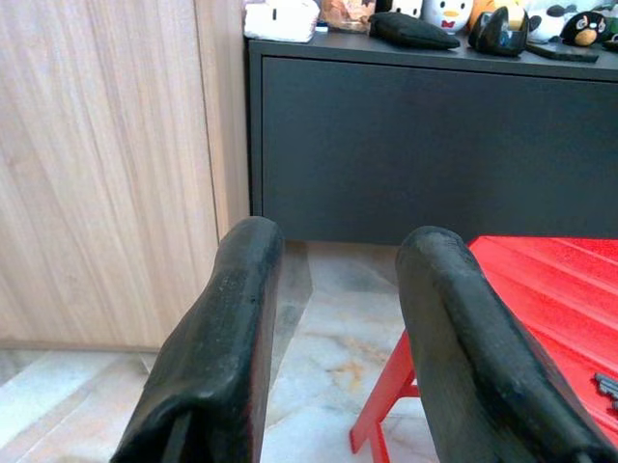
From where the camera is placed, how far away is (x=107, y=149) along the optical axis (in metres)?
0.469

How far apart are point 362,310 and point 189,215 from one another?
519 millimetres

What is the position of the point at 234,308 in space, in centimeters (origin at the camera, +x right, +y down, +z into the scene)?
(-1.2, 1.3, 6.4)

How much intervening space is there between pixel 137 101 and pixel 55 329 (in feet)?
1.478

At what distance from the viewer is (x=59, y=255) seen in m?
0.564

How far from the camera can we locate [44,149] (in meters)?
0.470

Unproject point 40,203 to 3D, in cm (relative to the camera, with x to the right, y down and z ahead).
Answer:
(-35.5, -3.2, 51.3)

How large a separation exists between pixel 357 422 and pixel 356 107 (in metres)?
0.507

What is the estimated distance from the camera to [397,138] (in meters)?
0.627

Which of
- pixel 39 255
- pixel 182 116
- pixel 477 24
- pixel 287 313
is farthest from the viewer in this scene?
pixel 287 313

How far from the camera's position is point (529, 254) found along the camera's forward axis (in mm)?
376

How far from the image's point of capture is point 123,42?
0.401 meters

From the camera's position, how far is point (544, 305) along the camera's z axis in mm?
319

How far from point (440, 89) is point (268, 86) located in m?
0.256

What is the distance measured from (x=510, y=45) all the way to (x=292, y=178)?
396 mm

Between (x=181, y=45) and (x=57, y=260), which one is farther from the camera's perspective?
(x=57, y=260)

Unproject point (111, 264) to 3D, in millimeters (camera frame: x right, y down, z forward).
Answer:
(-292, 54, 573)

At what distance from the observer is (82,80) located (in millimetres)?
423

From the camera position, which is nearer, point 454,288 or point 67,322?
point 454,288

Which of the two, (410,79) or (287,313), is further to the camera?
(287,313)

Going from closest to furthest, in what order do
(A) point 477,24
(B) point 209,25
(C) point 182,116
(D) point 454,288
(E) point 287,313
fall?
(D) point 454,288 → (B) point 209,25 → (C) point 182,116 → (A) point 477,24 → (E) point 287,313

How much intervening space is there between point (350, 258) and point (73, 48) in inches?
31.00

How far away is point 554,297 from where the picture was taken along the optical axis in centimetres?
32.7
